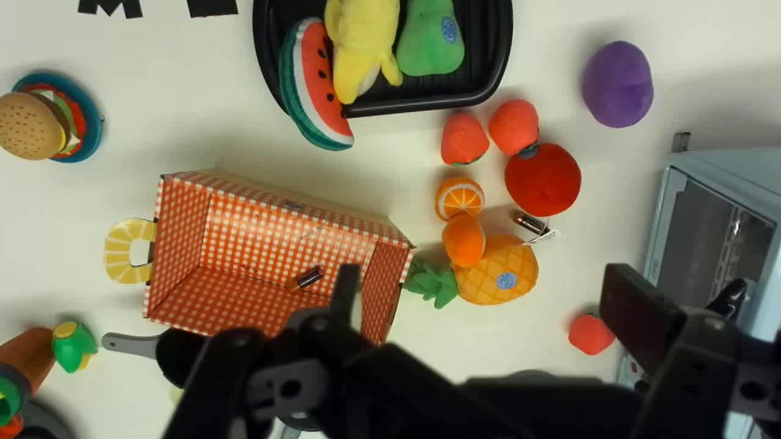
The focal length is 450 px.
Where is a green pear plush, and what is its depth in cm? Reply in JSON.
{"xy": [431, 40], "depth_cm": 41.4}
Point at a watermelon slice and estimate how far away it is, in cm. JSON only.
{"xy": [313, 86], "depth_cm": 42.8}
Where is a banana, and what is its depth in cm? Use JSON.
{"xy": [367, 36], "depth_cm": 41.6}
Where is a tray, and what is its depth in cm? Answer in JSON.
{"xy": [421, 104], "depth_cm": 47.5}
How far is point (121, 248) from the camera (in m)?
0.45
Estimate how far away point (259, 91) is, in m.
0.50
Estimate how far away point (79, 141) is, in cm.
49.8
